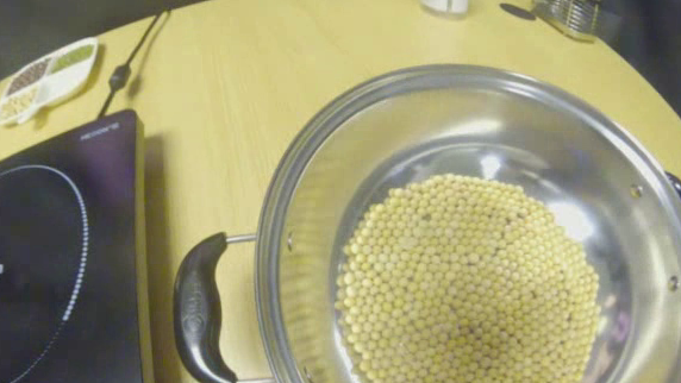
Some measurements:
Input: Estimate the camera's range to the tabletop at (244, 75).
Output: 36.3 centimetres
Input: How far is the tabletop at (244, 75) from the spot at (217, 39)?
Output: 10.0 centimetres
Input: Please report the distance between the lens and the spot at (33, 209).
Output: 20.6 centimetres
